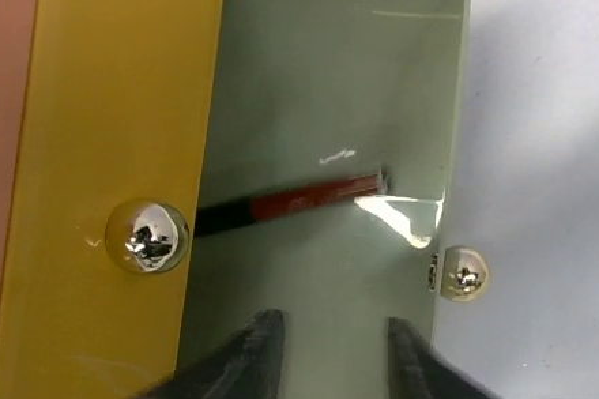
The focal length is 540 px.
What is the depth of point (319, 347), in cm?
28.0
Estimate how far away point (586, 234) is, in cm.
25.7
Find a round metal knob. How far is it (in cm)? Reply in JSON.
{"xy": [146, 233], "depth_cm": 15.1}
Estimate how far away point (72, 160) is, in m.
0.133
